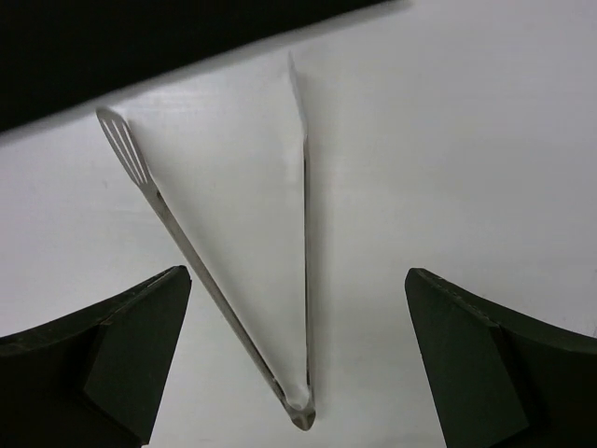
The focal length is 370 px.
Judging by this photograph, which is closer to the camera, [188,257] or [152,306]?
[152,306]

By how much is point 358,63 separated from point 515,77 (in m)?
0.12

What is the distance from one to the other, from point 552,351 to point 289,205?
221mm

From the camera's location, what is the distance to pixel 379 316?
29.0 cm

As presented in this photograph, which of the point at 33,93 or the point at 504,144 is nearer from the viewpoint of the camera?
the point at 33,93

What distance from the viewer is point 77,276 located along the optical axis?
27.4 cm

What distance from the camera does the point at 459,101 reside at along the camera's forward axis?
27.2 cm

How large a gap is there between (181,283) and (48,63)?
0.21 m

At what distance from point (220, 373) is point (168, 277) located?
187mm

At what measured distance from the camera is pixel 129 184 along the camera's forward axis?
0.878 feet

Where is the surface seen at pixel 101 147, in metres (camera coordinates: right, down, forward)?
(-0.140, -0.054, 0.263)

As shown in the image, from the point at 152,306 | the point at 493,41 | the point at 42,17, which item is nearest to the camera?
the point at 152,306

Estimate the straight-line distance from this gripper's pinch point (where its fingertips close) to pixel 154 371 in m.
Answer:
0.06

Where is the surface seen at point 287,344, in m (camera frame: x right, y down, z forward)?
(-0.006, 0.096, 0.289)

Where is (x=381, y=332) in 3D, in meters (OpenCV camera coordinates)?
(0.069, 0.088, 0.292)

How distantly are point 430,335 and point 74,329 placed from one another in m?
0.10

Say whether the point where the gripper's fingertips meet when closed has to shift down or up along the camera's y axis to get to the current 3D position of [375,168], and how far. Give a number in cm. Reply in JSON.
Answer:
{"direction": "up", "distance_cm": 6.1}

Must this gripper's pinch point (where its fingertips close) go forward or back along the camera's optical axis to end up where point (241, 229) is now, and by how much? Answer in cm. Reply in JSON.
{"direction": "forward", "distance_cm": 12.7}

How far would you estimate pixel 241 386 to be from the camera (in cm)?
29.2

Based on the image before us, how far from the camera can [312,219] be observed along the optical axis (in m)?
0.28

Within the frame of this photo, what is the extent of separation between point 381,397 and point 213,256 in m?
0.18

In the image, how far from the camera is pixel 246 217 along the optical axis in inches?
10.81

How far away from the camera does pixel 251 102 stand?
26.4 centimetres

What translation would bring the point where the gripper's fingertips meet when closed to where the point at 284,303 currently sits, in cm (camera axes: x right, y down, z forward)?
(-0.9, 4.2, 13.5)

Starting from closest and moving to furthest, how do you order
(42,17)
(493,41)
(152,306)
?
(152,306) < (42,17) < (493,41)

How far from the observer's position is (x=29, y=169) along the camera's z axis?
262 millimetres
